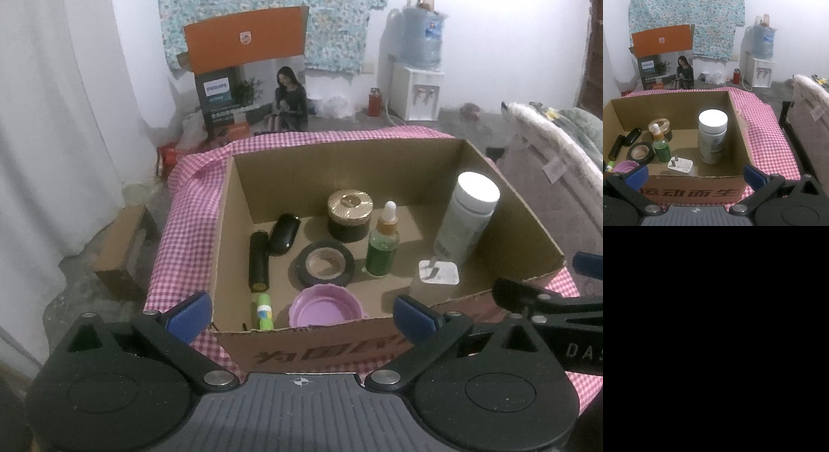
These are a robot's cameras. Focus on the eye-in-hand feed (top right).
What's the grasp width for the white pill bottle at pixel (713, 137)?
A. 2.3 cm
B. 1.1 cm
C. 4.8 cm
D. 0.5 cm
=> C. 4.8 cm
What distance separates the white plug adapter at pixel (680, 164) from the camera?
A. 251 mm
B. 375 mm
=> A. 251 mm
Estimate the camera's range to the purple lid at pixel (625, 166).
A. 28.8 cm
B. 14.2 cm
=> A. 28.8 cm
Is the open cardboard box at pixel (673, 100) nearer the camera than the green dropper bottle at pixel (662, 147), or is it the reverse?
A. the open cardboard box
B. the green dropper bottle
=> B. the green dropper bottle
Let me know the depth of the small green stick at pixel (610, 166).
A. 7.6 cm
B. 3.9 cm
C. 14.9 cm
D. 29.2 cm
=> D. 29.2 cm
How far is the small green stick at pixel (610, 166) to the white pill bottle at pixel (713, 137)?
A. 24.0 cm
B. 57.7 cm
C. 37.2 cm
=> A. 24.0 cm
